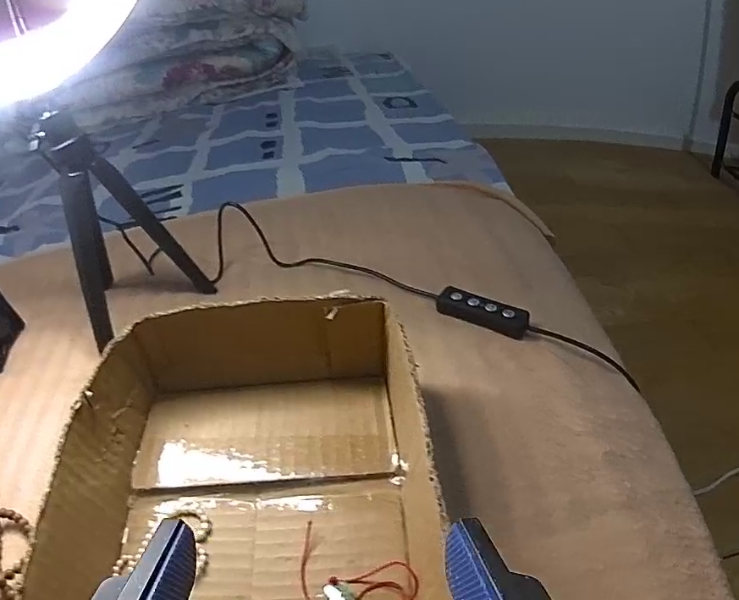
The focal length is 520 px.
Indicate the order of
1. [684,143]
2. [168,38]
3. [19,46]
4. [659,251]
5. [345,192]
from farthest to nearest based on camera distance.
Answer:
[684,143], [659,251], [168,38], [345,192], [19,46]

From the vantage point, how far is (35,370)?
0.365 m

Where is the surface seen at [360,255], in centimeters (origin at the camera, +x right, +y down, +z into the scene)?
(-0.8, -3.9, 46.0)

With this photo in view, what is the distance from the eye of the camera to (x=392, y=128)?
2.630 feet

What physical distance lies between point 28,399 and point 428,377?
0.995 feet

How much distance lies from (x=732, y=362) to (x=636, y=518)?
2.527ft

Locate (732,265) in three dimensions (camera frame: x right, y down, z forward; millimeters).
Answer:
(897, -129, 1063)

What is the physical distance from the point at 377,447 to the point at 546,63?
162.8cm

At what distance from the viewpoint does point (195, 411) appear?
0.308 meters

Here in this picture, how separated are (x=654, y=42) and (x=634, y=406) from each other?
173.2 cm

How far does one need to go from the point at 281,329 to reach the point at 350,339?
0.136ft

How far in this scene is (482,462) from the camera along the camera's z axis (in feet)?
0.914

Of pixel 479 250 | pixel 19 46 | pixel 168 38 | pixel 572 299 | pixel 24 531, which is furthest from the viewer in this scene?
pixel 168 38

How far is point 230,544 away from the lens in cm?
23.6

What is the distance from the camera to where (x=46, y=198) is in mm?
699

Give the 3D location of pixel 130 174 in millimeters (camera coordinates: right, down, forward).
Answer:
(-363, -208, 739)

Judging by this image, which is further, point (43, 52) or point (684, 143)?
point (684, 143)

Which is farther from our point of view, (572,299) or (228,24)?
(228,24)

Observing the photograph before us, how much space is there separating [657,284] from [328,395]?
936 millimetres

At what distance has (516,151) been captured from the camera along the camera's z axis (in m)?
1.572

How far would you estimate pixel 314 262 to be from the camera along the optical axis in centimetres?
45.6

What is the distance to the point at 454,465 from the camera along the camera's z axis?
0.278m
